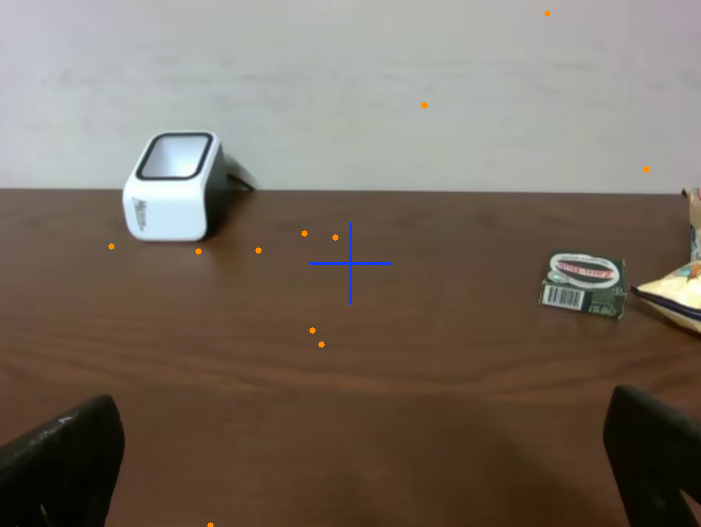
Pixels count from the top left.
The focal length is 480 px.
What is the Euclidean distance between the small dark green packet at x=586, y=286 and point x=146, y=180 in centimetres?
approximately 42.5 centimeters
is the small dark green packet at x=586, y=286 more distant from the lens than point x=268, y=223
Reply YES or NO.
NO
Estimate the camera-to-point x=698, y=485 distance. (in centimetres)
approximately 7.0 centimeters
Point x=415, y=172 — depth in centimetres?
approximately 61.8 centimeters
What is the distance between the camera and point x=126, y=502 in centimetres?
approximately 26.0 centimeters
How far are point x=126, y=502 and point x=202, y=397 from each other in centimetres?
approximately 7.8 centimeters
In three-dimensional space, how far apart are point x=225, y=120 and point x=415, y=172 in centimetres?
approximately 25.0 centimeters
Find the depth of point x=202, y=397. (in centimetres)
approximately 32.3 centimeters
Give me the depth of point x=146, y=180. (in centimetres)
approximately 48.1 centimeters
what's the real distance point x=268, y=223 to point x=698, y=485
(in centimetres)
approximately 50.9 centimeters
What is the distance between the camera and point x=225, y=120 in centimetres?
approximately 59.6 centimeters
